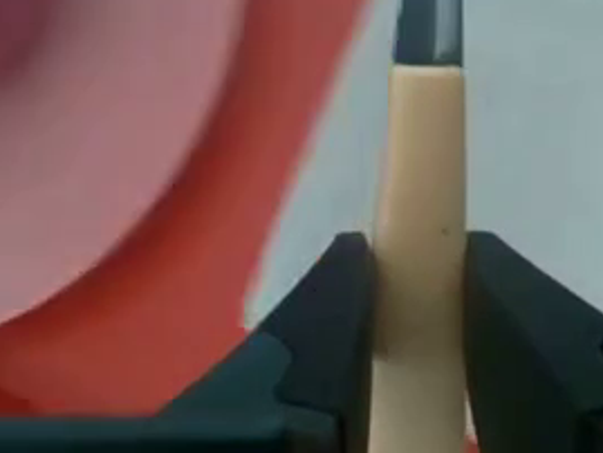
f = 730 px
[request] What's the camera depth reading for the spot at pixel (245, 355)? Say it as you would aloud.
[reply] Seventy-one millimetres.
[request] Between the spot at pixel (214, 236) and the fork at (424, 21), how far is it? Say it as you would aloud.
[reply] One hundred seventy-three millimetres.
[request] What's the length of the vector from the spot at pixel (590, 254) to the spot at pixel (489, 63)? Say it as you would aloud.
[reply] Seventy-two millimetres.
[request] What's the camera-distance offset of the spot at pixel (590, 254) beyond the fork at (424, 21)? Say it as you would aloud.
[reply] One hundred thirteen millimetres.
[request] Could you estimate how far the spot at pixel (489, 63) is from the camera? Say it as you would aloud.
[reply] Two hundred forty millimetres.
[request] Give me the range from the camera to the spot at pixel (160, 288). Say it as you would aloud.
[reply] Two hundred sixty-four millimetres.
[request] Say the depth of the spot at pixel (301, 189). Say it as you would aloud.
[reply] Two hundred fifty-one millimetres.
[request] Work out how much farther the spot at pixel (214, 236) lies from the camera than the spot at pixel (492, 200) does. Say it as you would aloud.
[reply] Thirty-six millimetres.
